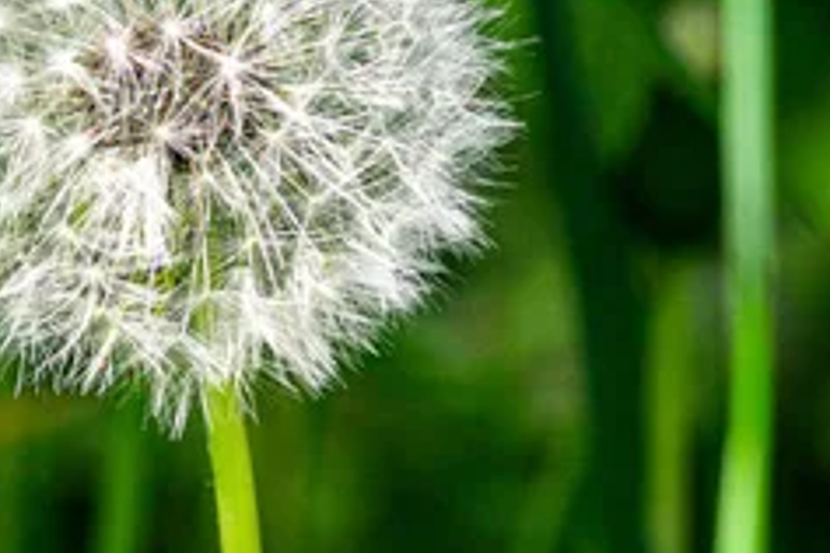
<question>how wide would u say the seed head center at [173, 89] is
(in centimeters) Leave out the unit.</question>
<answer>1.2</answer>
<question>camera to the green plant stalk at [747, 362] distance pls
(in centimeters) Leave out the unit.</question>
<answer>27.3</answer>
